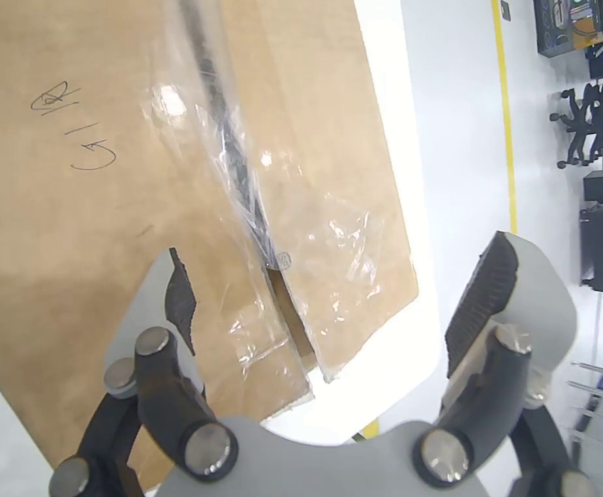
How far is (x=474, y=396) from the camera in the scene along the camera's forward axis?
0.07m

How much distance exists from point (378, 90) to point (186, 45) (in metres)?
0.34

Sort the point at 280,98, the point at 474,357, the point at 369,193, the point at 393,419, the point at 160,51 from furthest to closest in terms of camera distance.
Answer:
the point at 393,419
the point at 369,193
the point at 280,98
the point at 160,51
the point at 474,357

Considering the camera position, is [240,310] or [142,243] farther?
[240,310]

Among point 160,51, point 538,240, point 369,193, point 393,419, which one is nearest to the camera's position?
point 160,51

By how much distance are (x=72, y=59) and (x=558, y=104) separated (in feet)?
10.69

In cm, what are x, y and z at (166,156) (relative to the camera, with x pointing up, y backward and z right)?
(4.2, -14.9, -6.3)

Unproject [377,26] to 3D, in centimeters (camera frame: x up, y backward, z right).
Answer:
(31.7, -42.0, 10.4)

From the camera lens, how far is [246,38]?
17.1 cm

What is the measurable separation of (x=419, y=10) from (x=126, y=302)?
1743 millimetres

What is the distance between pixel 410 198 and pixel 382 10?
0.28 metres

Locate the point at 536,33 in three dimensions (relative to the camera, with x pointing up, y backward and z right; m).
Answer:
(1.588, -1.992, 1.711)

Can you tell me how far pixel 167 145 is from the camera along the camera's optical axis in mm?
149

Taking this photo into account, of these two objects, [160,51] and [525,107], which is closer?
[160,51]

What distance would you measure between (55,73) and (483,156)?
1.99 metres

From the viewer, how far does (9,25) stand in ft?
0.39

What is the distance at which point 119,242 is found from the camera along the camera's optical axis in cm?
14.2

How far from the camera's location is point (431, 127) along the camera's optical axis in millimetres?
1425

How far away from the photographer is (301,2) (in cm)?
18.4

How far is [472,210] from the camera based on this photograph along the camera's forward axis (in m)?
1.66

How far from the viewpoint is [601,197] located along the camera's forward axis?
2676 mm

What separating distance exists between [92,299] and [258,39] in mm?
158

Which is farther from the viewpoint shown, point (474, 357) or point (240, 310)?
point (240, 310)
